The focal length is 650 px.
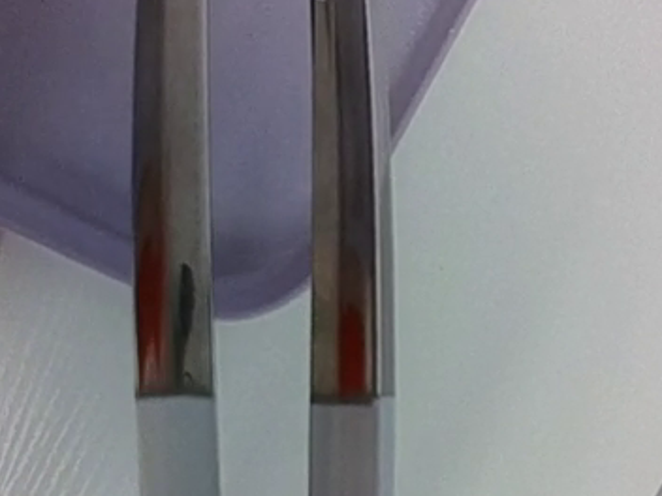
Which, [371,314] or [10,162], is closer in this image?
[371,314]

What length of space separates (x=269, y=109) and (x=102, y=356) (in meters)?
0.083

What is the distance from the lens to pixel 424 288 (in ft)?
0.733

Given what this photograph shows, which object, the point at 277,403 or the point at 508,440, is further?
the point at 508,440

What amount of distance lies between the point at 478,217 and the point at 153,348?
0.623 ft

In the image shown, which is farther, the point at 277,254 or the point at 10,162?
the point at 277,254

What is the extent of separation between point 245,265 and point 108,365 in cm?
4.8

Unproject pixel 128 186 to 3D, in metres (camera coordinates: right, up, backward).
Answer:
(-0.052, 0.016, -0.161)

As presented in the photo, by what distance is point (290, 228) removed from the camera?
0.188 m

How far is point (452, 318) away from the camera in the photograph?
234mm

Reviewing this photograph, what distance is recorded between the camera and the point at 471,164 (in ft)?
0.726

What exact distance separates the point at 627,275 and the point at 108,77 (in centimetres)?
24.5

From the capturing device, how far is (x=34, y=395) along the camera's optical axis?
0.531 ft

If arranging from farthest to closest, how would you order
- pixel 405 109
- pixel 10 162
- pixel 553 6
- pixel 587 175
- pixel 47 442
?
1. pixel 587 175
2. pixel 553 6
3. pixel 405 109
4. pixel 47 442
5. pixel 10 162

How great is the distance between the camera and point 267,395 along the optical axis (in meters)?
0.201

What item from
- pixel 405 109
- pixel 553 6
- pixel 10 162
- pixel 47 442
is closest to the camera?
pixel 10 162

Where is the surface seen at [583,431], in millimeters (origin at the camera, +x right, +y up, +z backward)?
(130, -90, -303)

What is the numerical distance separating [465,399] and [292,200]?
0.117 metres

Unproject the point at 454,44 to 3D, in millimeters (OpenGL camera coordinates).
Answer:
(41, 68, -206)

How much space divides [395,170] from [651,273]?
0.569 ft

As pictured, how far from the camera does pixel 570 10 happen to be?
23.1 cm

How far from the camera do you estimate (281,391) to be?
20.3 centimetres

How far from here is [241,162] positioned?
6.91 inches
